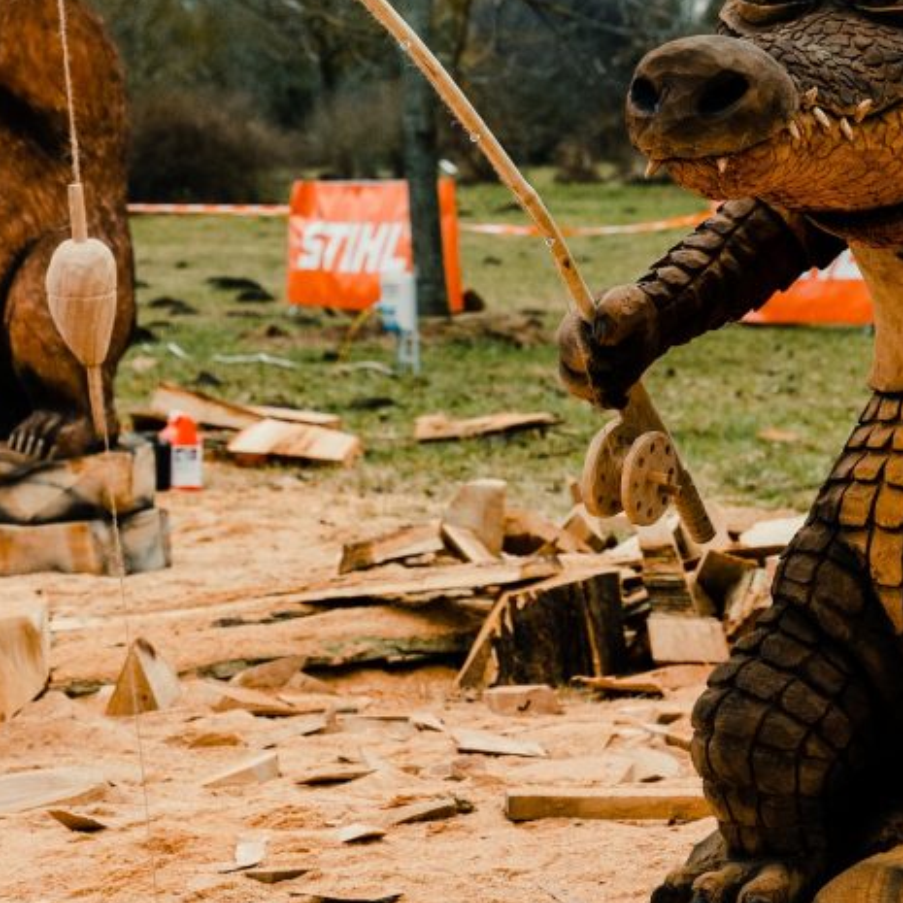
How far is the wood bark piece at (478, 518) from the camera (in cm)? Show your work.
Edge pixels: (488, 479), (488, 556)
True size ≈ 23.4 cm
Apparent size = 556 - 479 = 77 px
Focal length ≈ 2200 px
Depth = focal length × true size / apparent size = 2200 × 23.4 / 77 = 668.6 cm
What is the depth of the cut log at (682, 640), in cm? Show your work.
Edge pixels: (647, 639), (726, 639)
True size ≈ 21.2 cm
Apparent size = 726 - 647 = 79 px
Depth = focal length × true size / apparent size = 2200 × 21.2 / 79 = 590.4 cm
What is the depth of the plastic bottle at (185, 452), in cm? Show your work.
Edge pixels: (179, 412), (188, 490)
True size ≈ 32.0 cm
Apparent size = √((188 - 179)² + (490 - 412)²) = 79 px
Depth = focal length × true size / apparent size = 2200 × 32.0 / 79 = 891.1 cm
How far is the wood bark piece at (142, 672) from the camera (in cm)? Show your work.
Edge pixels: (137, 637), (137, 716)
True size ≈ 19.3 cm
Apparent size = 716 - 637 = 79 px
Depth = focal length × true size / apparent size = 2200 × 19.3 / 79 = 537.5 cm
